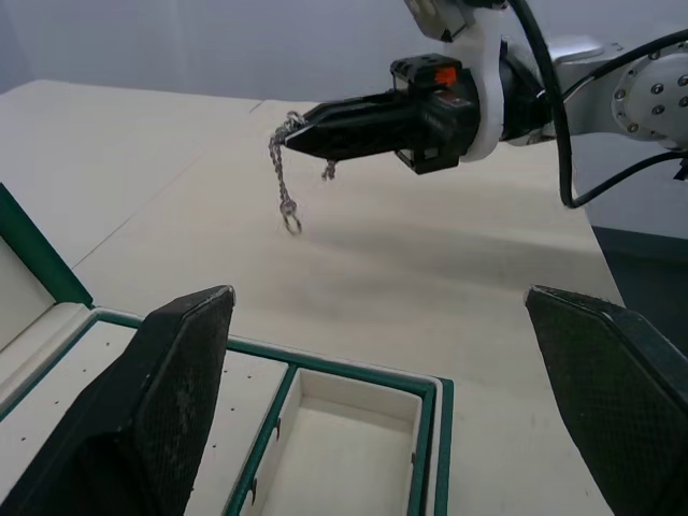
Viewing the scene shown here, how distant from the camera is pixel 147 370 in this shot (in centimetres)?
6.3

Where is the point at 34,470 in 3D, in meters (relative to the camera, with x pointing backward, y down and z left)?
(-0.054, 0.027, 0.039)

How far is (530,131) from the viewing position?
24.7 cm

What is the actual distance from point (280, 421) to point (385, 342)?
10.5 centimetres

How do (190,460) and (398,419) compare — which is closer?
(190,460)

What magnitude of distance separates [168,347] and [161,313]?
0.036 feet

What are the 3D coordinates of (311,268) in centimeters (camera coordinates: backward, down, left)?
(-32.2, 0.8, 2.4)

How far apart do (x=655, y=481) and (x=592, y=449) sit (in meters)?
0.014

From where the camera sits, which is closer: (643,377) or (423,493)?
(643,377)

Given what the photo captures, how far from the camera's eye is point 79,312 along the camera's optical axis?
0.695 ft

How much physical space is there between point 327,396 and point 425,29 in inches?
7.55

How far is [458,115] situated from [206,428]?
190mm

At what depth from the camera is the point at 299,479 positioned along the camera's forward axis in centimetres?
18.0

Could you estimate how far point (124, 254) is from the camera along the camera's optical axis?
0.342 metres

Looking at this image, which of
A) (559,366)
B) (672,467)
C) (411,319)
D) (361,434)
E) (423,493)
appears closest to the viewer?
(672,467)

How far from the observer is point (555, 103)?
8.58 inches

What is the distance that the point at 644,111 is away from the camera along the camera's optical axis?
0.235 m

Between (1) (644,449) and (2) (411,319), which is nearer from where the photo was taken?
(1) (644,449)

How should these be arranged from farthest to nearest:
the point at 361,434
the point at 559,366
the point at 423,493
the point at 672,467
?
the point at 361,434 → the point at 423,493 → the point at 559,366 → the point at 672,467

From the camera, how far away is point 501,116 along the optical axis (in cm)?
22.3

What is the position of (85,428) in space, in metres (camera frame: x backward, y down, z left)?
(-0.056, 0.023, 0.034)

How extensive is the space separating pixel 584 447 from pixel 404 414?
0.120m

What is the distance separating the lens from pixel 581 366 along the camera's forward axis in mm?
79
